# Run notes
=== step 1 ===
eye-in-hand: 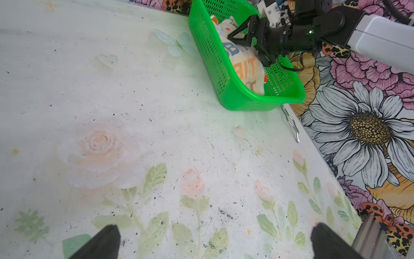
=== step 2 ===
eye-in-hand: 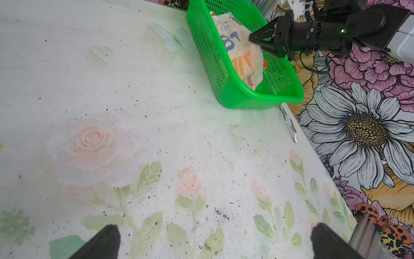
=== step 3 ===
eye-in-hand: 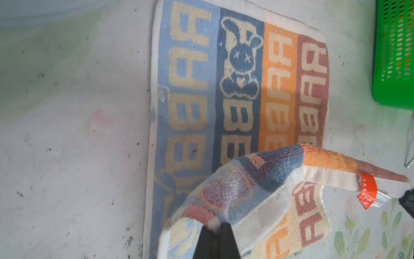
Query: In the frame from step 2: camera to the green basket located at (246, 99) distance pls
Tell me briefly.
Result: 16.3 inches or so.
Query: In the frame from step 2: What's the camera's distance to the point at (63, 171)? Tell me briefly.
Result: About 9.9 inches.
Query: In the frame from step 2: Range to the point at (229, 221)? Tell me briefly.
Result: Looks like 13.3 inches.
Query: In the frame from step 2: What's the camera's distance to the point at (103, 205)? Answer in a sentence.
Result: Its depth is about 10.1 inches.
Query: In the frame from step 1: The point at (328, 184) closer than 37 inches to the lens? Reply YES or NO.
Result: YES.
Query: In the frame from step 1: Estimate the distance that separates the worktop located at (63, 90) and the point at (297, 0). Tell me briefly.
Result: Around 18.5 inches, point to point.
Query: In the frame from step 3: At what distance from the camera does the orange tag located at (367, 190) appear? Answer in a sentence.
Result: It's 6.8 inches away.
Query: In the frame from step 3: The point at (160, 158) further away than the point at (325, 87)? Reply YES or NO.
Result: NO.
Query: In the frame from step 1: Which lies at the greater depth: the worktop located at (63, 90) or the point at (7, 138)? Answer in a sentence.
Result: The farther one is the worktop located at (63, 90).
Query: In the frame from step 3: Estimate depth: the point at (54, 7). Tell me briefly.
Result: Roughly 6.0 inches from the viewpoint.
